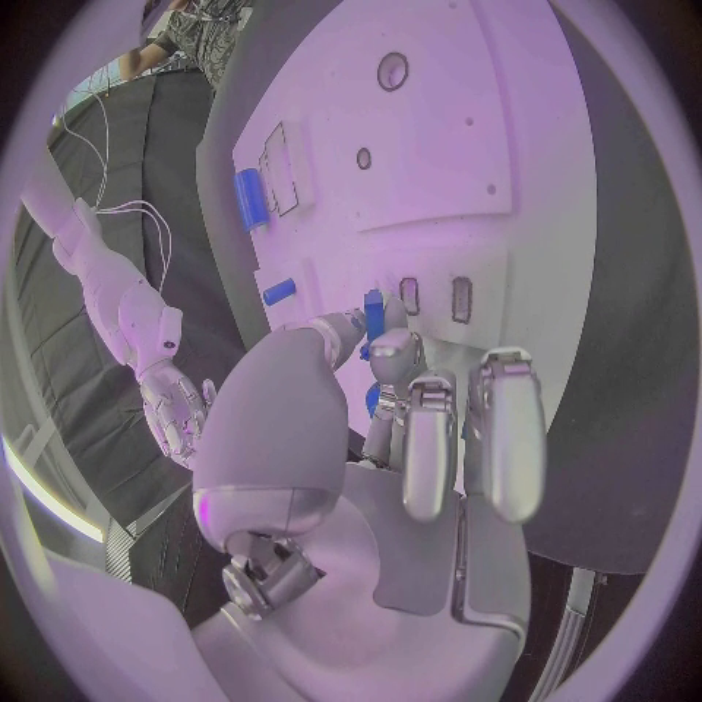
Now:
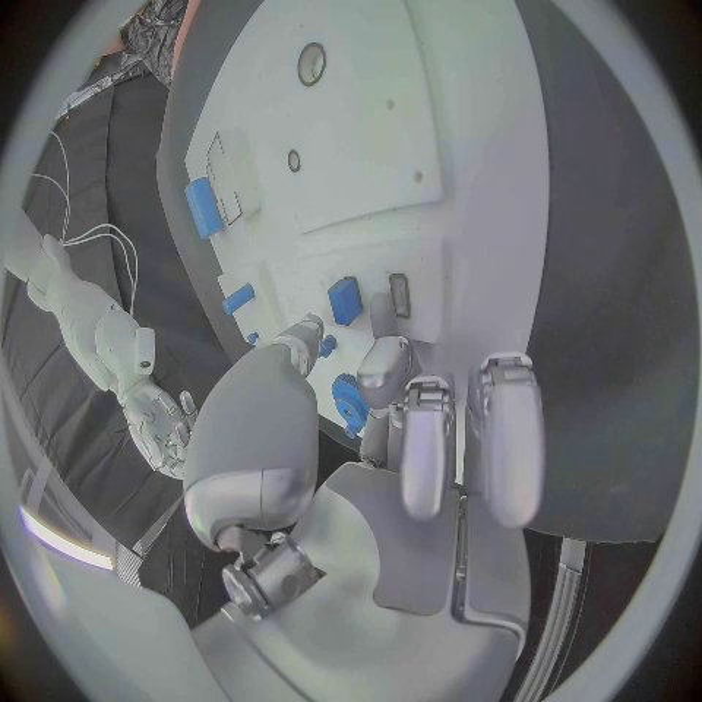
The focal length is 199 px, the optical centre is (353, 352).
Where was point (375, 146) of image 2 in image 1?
[451, 156]
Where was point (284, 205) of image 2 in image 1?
[345, 201]
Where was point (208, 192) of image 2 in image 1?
[256, 183]
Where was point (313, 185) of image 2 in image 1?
[383, 183]
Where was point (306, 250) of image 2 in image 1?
[363, 249]
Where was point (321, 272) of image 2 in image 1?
[377, 272]
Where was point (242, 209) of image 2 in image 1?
[298, 200]
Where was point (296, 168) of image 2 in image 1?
[365, 166]
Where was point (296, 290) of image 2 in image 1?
[344, 289]
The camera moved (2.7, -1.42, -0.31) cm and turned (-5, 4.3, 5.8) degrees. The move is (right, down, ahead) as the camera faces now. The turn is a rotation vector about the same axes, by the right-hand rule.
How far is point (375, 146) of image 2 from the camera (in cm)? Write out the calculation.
Same point in image 1: (451, 156)
Lens distortion: too large to triangulate
Estimated depth ≈ 7.8 cm
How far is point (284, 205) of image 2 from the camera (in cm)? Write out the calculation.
Same point in image 1: (345, 201)
Lens distortion: too large to triangulate
Estimated depth ≈ 13.3 cm
